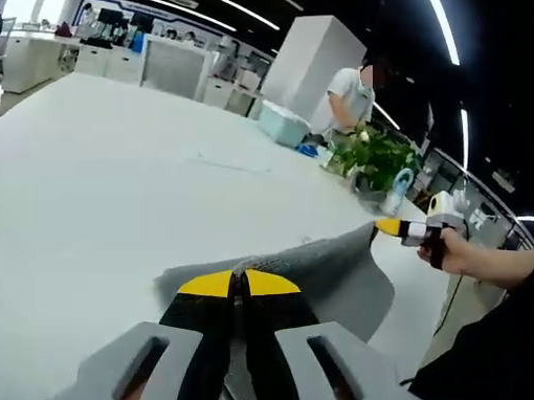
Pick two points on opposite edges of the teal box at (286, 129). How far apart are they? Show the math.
True size ≈ 23.6 cm
Edge pixels: (260, 113), (303, 139)
Apparent size = √((303 - 260)² + (139 - 113)²) = 50 px
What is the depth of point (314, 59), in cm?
306.1
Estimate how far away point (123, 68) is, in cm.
201.8
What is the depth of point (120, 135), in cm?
42.0
